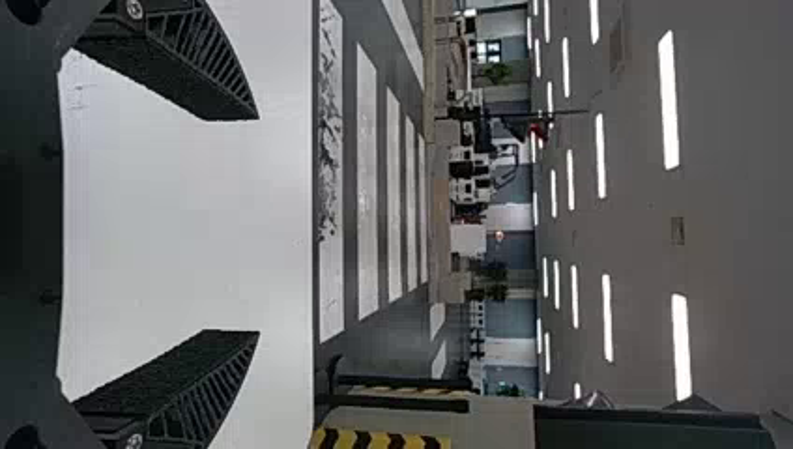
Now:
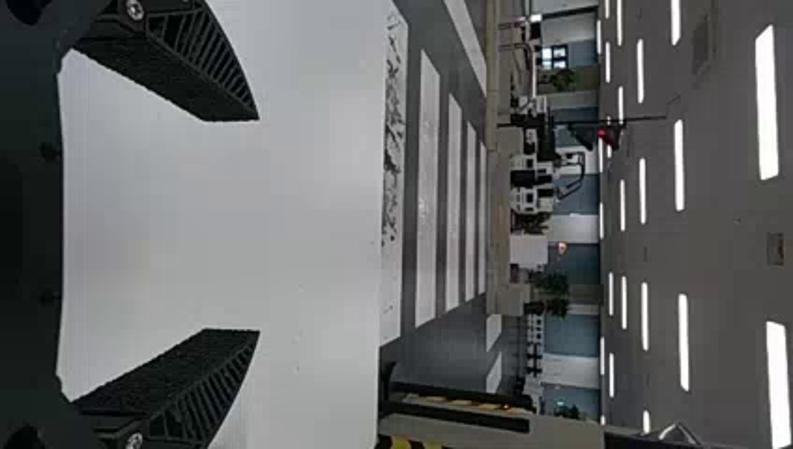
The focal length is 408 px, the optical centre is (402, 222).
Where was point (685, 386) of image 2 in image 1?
[609, 357]
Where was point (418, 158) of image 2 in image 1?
[356, 151]
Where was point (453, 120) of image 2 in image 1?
[391, 113]
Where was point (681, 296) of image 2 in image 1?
[605, 276]
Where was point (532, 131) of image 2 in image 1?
[468, 124]
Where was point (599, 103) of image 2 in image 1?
[531, 97]
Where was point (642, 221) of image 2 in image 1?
[570, 208]
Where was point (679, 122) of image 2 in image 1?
[600, 116]
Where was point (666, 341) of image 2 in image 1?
[593, 318]
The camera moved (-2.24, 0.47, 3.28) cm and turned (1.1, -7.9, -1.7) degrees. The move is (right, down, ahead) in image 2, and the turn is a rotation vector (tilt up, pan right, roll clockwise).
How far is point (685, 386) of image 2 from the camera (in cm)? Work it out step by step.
Same point in image 1: (609, 357)
Lens distortion: small
With the camera's turn undone = (609, 357) rotated by (-1.1, 7.9, 1.7) degrees = (683, 385)
Disparity in x = 683 - 685 = -2 px, too small to triangulate
Estimated depth ≈ 528.5 cm
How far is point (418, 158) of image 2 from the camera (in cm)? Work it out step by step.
Same point in image 1: (356, 151)
Lens distortion: small
With the camera's turn undone = (356, 151) rotated by (-1.1, 7.9, 1.7) degrees = (414, 159)
Disparity in x = 414 - 418 = -4 px, too small to triangulate
Estimated depth ≈ 321.0 cm
